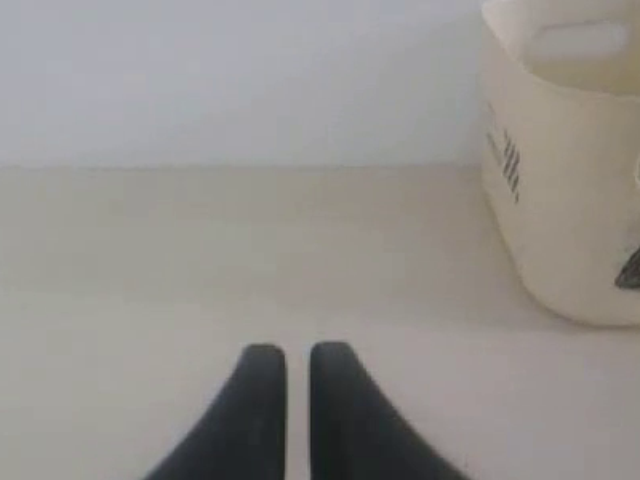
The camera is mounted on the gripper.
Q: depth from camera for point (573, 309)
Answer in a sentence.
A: The depth is 46.3 cm.
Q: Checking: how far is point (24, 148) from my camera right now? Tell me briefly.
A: Around 69.2 cm.
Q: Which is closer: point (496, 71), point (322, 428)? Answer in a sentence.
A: It looks like point (322, 428) is nearer.
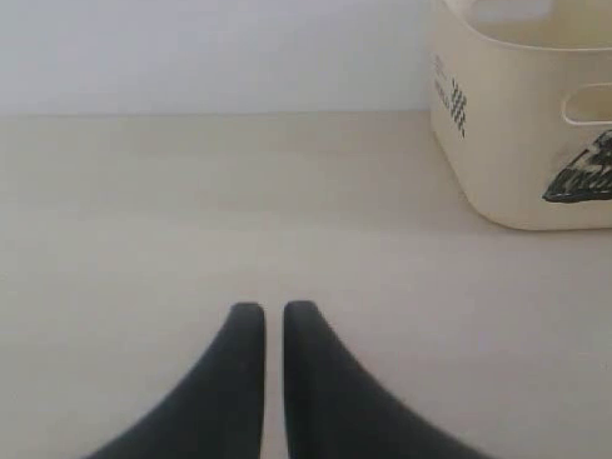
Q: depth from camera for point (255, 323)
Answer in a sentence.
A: The depth is 10.7 cm.
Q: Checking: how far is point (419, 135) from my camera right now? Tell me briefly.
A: Around 60.8 cm.
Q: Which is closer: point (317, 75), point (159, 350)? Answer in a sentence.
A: It looks like point (159, 350) is nearer.
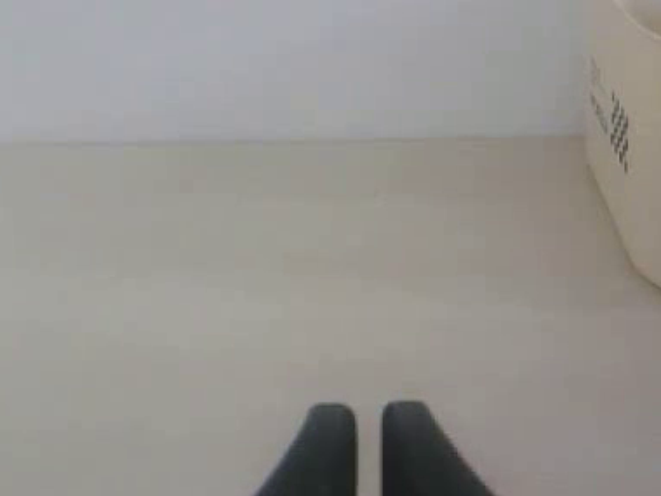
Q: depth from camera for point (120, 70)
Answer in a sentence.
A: The depth is 67.5 cm.
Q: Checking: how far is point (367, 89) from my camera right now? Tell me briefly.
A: Around 65.5 cm.
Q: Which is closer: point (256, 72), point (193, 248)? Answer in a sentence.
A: It looks like point (193, 248) is nearer.
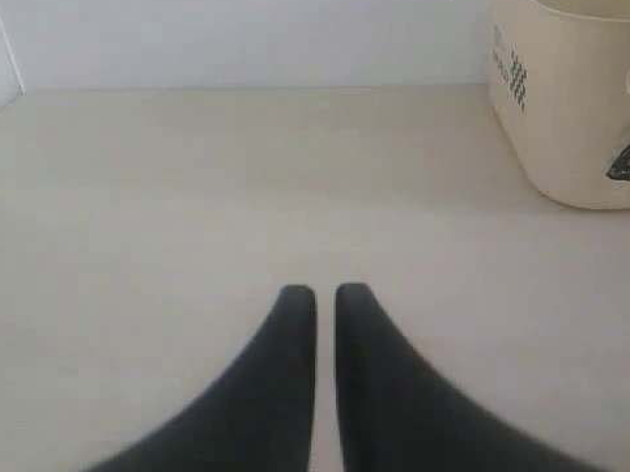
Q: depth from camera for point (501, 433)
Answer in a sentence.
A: The depth is 7.0 cm.
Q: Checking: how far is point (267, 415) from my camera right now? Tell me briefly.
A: Around 7.4 cm.
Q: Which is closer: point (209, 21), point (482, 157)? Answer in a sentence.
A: It looks like point (482, 157) is nearer.
